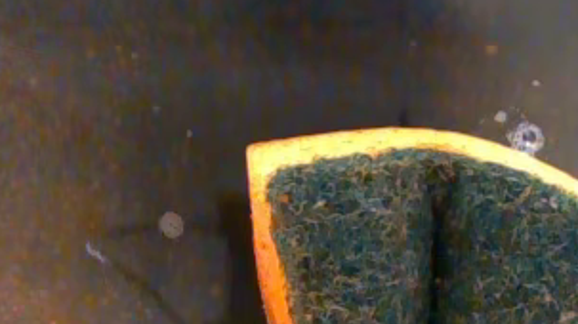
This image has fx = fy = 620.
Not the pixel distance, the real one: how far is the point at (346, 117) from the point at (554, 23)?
Approximately 2.3 in.
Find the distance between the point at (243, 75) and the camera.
Approximately 5.9 in.
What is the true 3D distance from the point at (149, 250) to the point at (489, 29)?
Approximately 3.8 in.
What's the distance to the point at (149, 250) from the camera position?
Approximately 5.8 in.
